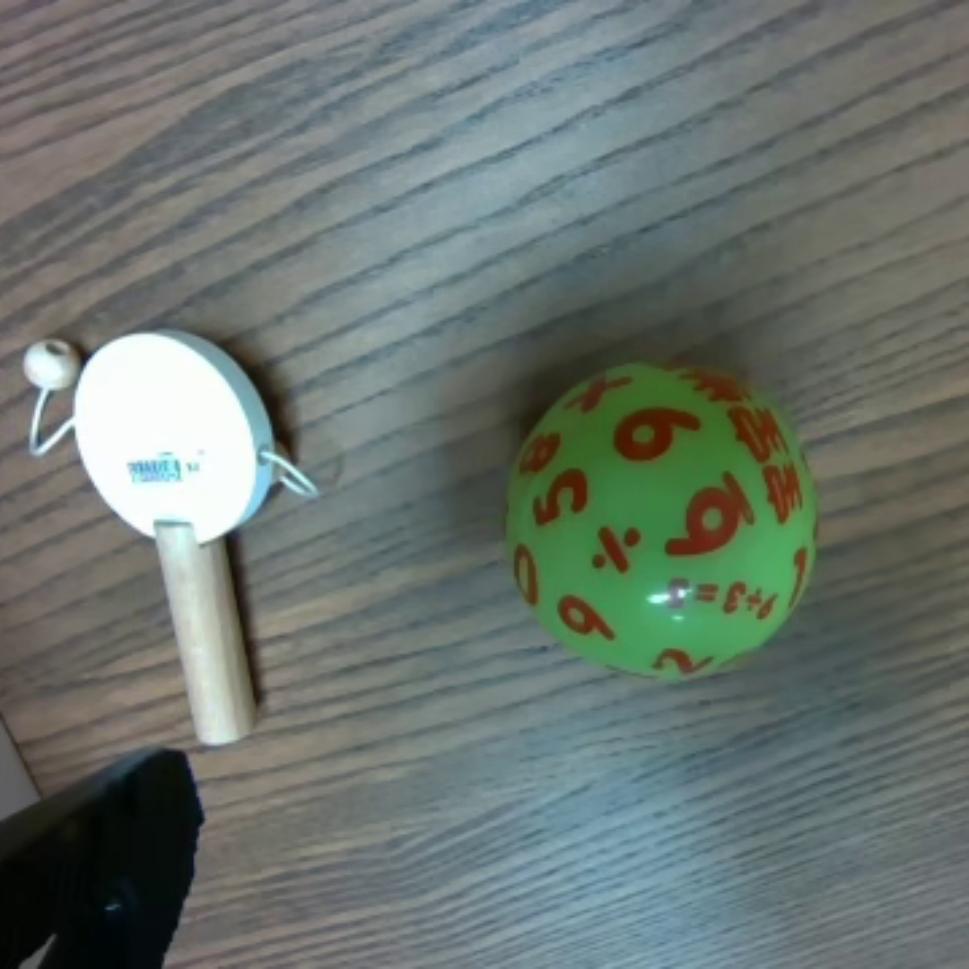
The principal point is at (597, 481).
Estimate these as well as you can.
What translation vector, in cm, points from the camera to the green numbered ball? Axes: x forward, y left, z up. (15.4, -1.2, -0.1)
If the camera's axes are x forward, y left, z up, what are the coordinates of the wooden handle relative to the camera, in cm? (20.8, 9.6, -2.0)
